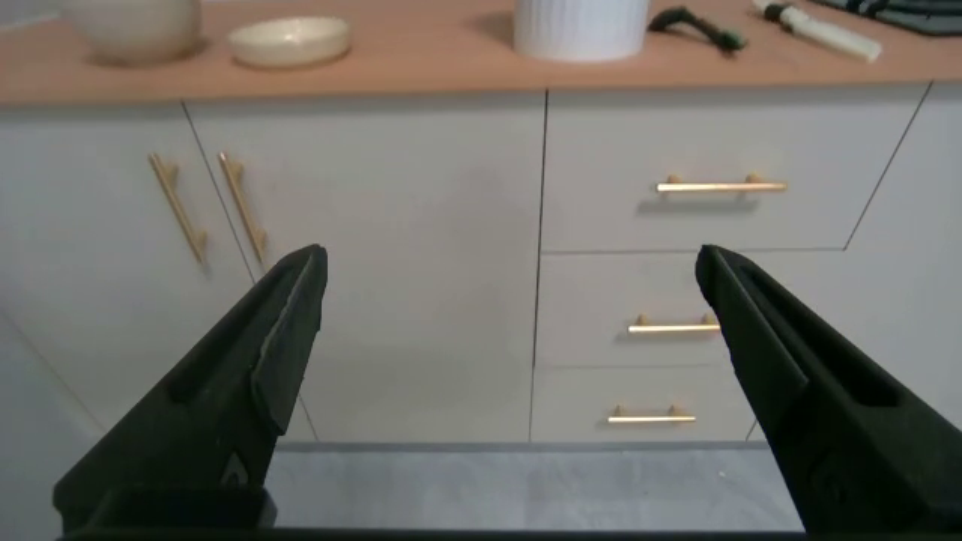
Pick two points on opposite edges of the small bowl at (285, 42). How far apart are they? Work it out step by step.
True size ≈ 12.4 cm
Opposite edges: (229, 42), (349, 42)
Apparent size = 349 − 229 = 120 px
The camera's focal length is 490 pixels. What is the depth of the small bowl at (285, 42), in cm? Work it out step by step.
Depth = focal length × true size / apparent size = 490 × 12.4 / 120 = 50.6 cm
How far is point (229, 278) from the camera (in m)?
0.670
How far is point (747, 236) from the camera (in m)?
0.622
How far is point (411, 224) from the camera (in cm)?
60.8
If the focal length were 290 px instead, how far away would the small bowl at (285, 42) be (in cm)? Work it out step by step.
Depth = focal length × true size / apparent size = 290 × 12.4 / 120 = 30.0 cm
